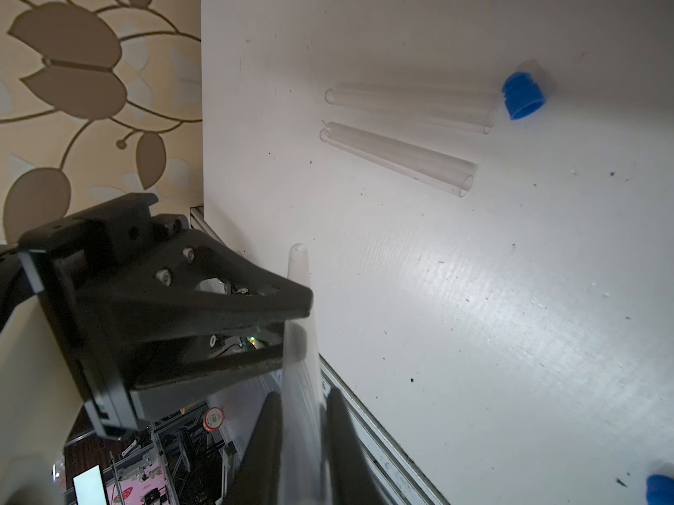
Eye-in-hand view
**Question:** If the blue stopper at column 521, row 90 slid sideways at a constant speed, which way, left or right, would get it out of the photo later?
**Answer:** left

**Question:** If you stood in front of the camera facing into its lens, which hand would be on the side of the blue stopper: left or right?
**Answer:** left

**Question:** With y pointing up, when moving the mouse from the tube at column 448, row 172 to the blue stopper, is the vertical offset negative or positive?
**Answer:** positive

